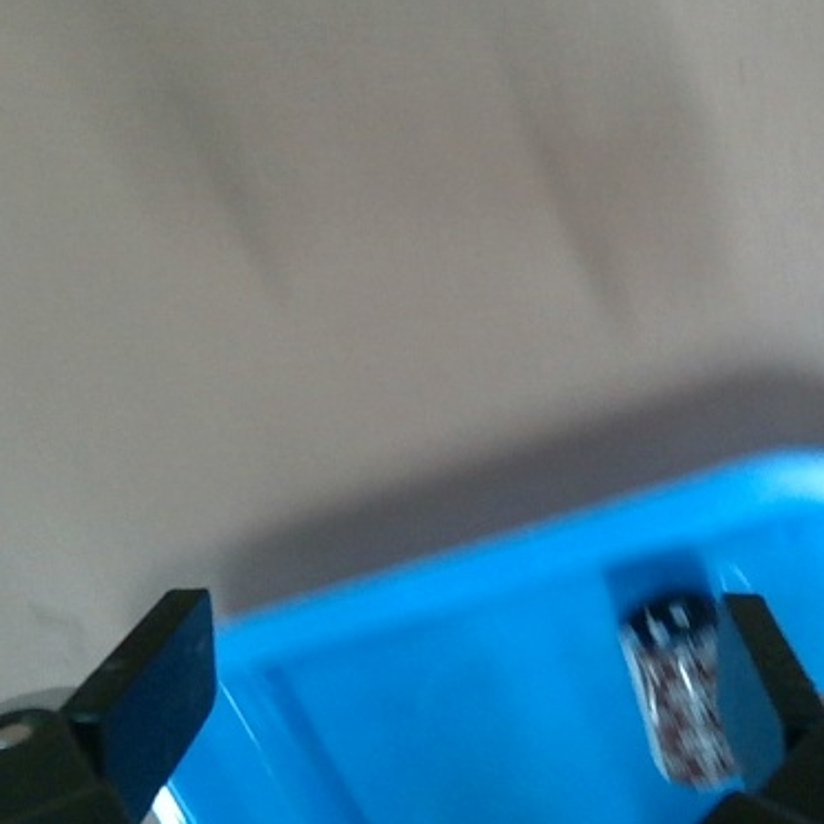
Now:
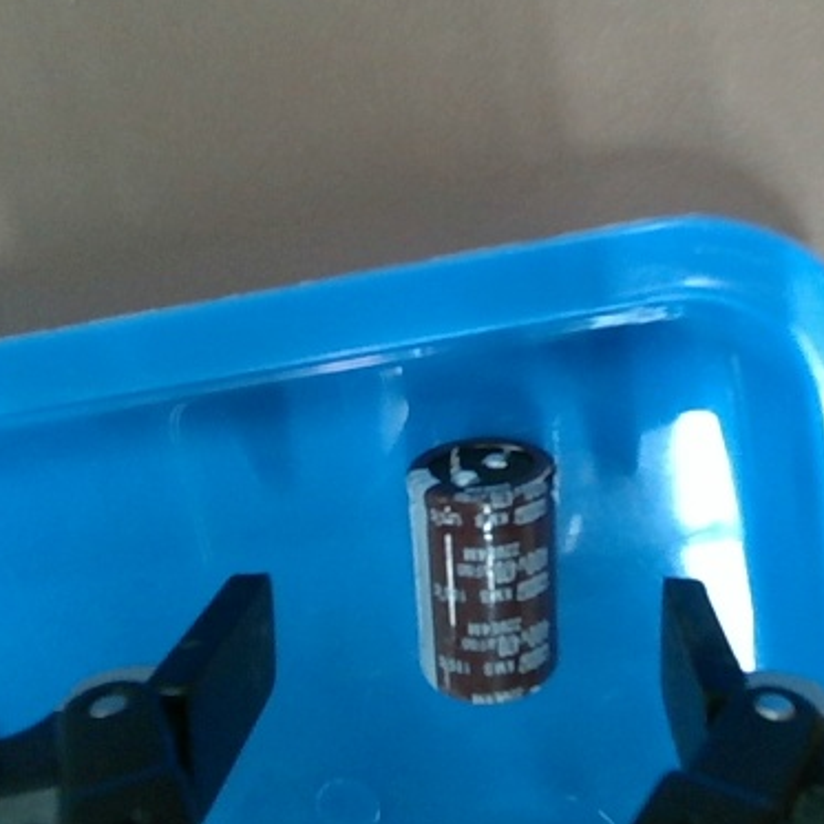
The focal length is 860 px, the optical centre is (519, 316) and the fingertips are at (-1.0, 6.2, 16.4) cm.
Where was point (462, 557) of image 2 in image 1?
[666, 689]
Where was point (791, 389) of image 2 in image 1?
out of view
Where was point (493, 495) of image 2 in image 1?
[679, 643]
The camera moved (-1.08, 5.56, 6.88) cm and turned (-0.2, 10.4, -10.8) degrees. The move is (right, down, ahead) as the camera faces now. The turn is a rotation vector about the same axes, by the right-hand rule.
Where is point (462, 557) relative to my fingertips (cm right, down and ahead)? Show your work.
Same point in image 1: (666, 689)
Lens distortion: small
Without the rotation = (666, 689) rotated by (0.2, -10.4, 10.8) degrees = (438, 689)
Parallax in y = 689 - 557 = 132 px
Pixels from centre = 689 - 316 = 373 px
Depth = (focal length * move down - pixels from centre * move ahead) / parallax = (860 * 5.56 - 373 * 6.88) / 132 = (4781.6 - 2566.24) / 132 = 2215.36 / 132 = 16.8 cm
Right of the camera = (x - centre x) * depth / focal length = (462 - 519) * 16.8 / 860 = -1.1 cm
Down from the camera = (y - centre y) * depth / focal length = (557 - 316) * 16.8 / 860 = 4.7 cm
Offset = (right, down, depth) - fingertips = (-1.1, 4.7, 16.8) - (-1.0, 6.2, 16.4) = (-0.1, -1.5, 0.4) cm
Between the fingers? maybe
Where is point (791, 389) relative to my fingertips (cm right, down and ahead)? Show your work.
Same point in image 1: out of view, so can't triangulate
Depth ~ 15.7 cm
Right of the camera = (x - centre x) * depth / focal length = (791 - 519) * 15.7 / 860 = 5.0 cm
Down from the camera = (y - centre y) * depth / focal length = (389 - 316) * 15.7 / 860 = 1.3 cm
Offset = (right, down, depth) - fingertips = (5.0, 1.3, 15.7) - (-1.0, 6.2, 16.4) = (6.0, -4.9, -0.7) cm
Between the fingers? no
